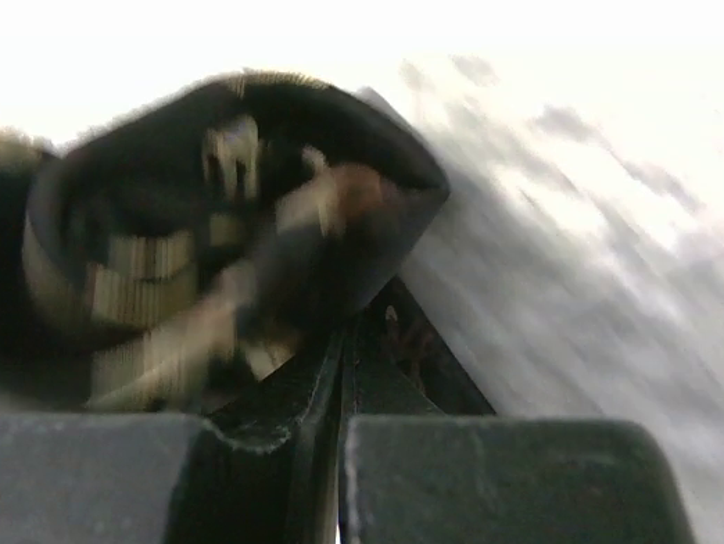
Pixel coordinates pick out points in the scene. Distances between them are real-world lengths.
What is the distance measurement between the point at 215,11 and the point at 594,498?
0.153 m

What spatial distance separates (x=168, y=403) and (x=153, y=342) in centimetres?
1.1

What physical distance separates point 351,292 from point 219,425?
0.163 ft

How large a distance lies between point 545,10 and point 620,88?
0.060 feet

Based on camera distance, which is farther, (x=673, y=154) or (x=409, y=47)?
(x=409, y=47)

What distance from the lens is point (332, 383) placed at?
0.094 meters

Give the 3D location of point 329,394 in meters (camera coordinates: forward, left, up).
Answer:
(0.089, 0.005, -0.020)

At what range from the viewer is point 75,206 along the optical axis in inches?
3.34

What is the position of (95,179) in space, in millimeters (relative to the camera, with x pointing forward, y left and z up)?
(89, 44, 15)

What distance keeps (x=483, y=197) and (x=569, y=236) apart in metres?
0.019

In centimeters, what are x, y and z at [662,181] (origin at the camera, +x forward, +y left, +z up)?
(8.7, -4.9, 1.5)

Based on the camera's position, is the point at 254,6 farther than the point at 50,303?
Yes

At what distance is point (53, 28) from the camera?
8.77 inches

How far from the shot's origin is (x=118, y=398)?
90 millimetres

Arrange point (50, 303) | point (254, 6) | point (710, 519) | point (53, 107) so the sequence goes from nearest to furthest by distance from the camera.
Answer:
point (50, 303)
point (710, 519)
point (254, 6)
point (53, 107)

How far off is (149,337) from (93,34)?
0.524 feet

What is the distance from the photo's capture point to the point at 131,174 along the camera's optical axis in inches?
3.69

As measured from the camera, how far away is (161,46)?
0.565ft

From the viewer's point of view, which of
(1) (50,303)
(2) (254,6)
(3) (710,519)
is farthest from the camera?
(2) (254,6)

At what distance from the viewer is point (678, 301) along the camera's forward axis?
0.303ft

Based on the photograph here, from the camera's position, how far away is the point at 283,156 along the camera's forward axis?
0.387ft

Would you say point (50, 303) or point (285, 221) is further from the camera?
point (285, 221)

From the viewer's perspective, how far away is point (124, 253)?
0.295ft
